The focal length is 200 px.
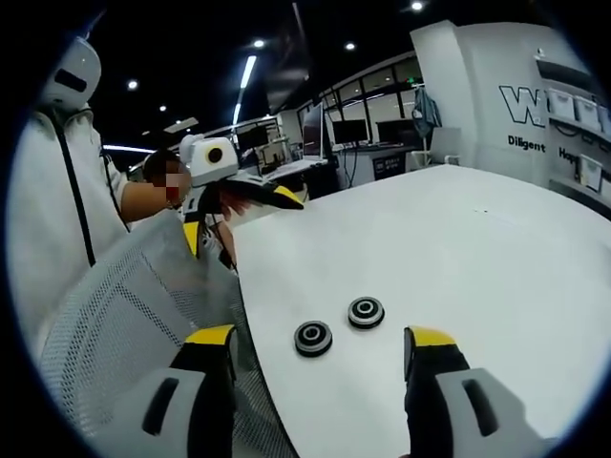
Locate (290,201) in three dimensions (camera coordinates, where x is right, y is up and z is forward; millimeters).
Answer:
(-32, 45, 275)

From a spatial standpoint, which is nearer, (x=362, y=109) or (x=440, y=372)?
(x=440, y=372)

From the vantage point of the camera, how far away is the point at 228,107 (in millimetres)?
3784

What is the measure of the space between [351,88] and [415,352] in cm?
491.5

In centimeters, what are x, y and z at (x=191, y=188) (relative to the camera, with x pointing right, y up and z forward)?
(-18.4, 6.9, 25.8)

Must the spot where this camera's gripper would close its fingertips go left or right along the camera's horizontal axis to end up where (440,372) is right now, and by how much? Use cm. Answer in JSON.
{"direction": "right", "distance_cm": 4.6}

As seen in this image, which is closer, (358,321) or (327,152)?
(358,321)

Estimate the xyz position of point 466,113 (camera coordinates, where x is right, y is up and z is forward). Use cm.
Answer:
(169.5, 135.1, 145.8)

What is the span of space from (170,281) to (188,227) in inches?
3.19

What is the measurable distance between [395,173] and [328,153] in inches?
67.06

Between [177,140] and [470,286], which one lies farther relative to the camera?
[177,140]

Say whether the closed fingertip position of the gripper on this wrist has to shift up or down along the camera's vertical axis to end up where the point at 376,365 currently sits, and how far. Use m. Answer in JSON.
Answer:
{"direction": "down", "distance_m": 0.073}

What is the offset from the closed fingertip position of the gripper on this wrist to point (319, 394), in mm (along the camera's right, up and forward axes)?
(1, -95, 27)

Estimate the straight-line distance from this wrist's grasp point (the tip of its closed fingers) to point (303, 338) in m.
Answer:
0.094

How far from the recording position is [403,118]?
9.491 ft

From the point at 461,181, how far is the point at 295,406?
87.0cm

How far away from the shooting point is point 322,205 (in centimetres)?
64.2

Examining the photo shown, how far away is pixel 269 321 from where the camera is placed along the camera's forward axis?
25.7cm

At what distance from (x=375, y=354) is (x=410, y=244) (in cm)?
23.0

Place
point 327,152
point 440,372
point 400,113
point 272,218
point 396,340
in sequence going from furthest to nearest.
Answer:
point 400,113, point 327,152, point 272,218, point 396,340, point 440,372

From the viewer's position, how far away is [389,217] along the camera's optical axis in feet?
1.555

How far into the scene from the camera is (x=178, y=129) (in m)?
3.565

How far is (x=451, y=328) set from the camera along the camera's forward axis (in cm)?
17.8

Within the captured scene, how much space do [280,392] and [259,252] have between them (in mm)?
323

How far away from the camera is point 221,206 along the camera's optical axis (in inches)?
12.67

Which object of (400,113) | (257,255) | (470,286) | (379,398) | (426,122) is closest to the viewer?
(379,398)

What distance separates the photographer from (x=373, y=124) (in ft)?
11.725
